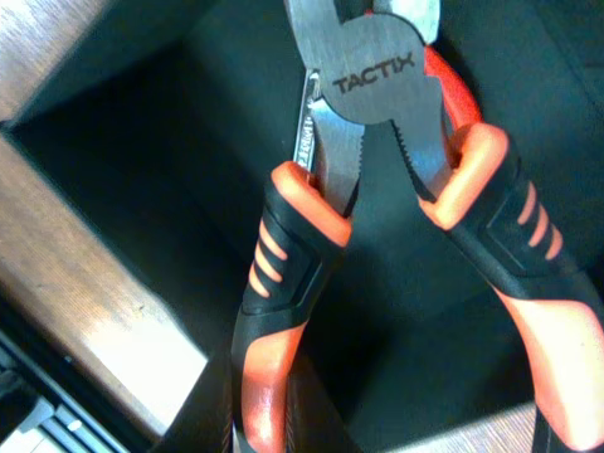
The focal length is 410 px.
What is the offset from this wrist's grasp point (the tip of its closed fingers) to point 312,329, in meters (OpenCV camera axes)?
(0.016, 0.026, 0.151)

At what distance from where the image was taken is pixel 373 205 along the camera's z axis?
0.214 meters

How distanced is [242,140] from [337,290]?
9.8cm

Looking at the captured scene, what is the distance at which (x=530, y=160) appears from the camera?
197mm

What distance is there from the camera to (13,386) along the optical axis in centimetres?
27.6

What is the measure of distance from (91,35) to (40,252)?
7.37 inches

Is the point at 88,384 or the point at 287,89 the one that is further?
the point at 88,384

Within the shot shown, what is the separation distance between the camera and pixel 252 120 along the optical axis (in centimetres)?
20.4

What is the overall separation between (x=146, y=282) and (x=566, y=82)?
0.193 metres

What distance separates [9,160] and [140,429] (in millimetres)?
220

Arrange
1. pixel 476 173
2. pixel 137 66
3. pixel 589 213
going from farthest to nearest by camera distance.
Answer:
1. pixel 589 213
2. pixel 137 66
3. pixel 476 173

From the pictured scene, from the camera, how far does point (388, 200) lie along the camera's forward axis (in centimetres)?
21.2

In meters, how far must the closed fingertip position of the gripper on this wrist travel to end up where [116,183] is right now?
0.119

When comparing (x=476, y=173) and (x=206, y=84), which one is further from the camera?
(x=206, y=84)

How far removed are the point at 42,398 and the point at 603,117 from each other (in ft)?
1.224

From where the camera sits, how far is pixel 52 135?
0.151 m

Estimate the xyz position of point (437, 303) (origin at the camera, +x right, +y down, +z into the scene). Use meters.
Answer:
(0.073, 0.042, 0.230)

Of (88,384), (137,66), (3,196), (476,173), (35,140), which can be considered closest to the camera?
(476,173)

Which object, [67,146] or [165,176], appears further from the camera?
[165,176]

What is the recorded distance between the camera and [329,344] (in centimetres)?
24.7

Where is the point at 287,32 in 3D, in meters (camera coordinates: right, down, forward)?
(-0.007, -0.089, 0.187)

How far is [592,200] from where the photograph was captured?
0.659ft

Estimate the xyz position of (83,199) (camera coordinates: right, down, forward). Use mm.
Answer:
(-85, -11, 150)

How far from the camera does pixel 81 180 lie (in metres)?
0.154

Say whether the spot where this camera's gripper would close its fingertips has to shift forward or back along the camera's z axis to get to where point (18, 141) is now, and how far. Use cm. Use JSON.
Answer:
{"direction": "forward", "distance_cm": 4.1}

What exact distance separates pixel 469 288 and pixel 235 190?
0.441 ft

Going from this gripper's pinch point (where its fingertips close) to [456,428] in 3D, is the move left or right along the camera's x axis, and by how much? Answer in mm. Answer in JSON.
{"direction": "right", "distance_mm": 70}
